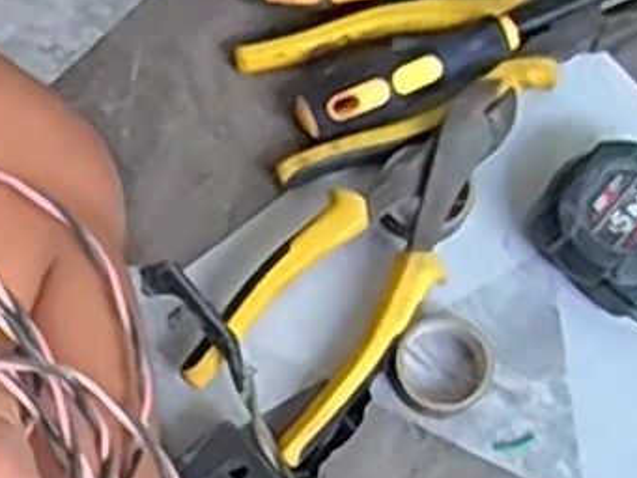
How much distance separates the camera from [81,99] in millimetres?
599

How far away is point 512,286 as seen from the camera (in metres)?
0.587

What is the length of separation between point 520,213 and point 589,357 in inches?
2.99

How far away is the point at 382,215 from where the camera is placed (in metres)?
0.571

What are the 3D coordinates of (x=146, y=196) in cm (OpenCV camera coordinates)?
(-8.3, -2.0, 58.7)

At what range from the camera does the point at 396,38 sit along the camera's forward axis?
0.606 metres

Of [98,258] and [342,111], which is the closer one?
[98,258]

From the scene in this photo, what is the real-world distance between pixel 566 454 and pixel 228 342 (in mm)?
163

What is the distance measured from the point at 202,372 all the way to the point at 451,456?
120 millimetres

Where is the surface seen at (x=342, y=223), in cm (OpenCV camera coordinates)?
(1.1, -0.7, 55.3)

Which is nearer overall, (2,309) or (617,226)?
(2,309)

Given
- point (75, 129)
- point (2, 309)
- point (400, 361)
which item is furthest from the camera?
point (400, 361)

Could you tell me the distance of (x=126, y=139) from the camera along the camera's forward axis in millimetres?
593

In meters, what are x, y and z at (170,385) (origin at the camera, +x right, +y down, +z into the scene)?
(-0.067, 0.066, 0.550)

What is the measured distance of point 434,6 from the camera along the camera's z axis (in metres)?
0.611

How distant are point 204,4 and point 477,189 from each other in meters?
0.164

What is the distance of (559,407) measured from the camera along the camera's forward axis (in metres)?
0.567

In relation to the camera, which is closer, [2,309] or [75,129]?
[2,309]

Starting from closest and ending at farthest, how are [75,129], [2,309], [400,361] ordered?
[2,309], [75,129], [400,361]

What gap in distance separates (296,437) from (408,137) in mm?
153

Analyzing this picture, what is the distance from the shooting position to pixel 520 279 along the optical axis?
58.8 cm

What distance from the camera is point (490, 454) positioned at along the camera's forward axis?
55.9cm

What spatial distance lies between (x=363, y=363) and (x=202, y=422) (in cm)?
7.7
